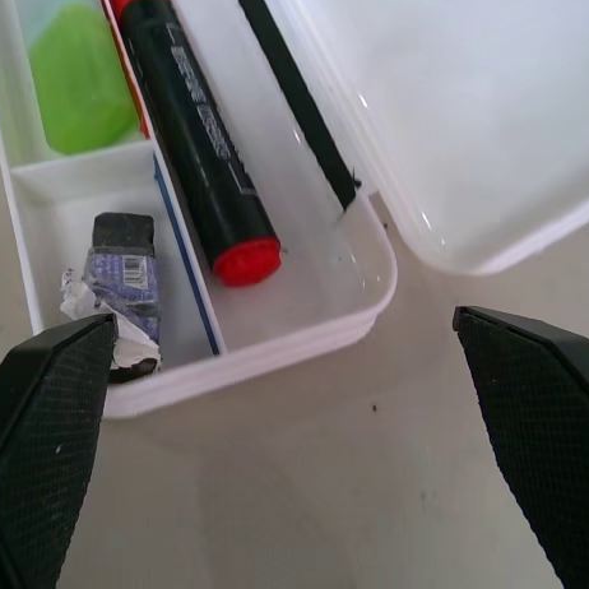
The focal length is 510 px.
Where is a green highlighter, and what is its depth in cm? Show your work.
Pixel: (80, 84)
Opposite edges: (31, 68), (116, 49)
Size in the image = √((116 - 31)² + (68 - 49)²) = 87 px
Real size ≈ 2.4 cm
Distance = focal length × real size / size in the image = 510 × 2.4 / 87 = 14.1 cm
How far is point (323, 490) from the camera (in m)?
0.117
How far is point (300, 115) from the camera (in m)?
0.149
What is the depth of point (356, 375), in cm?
12.5
